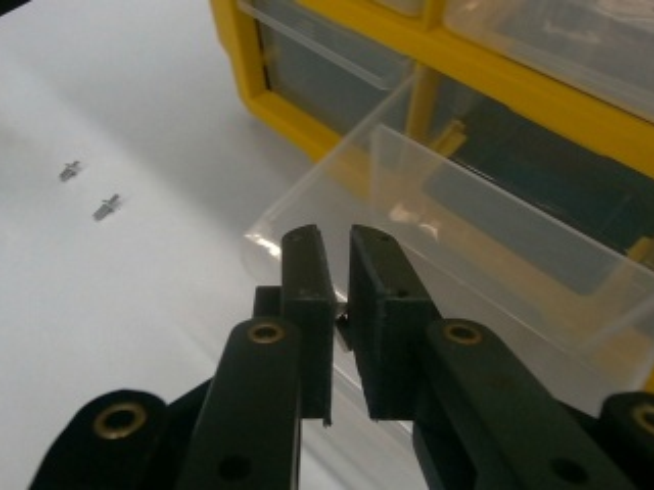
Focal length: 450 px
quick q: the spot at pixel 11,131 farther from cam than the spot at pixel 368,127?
Yep.

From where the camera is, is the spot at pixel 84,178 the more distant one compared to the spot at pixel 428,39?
Yep.

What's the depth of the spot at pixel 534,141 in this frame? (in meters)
0.264

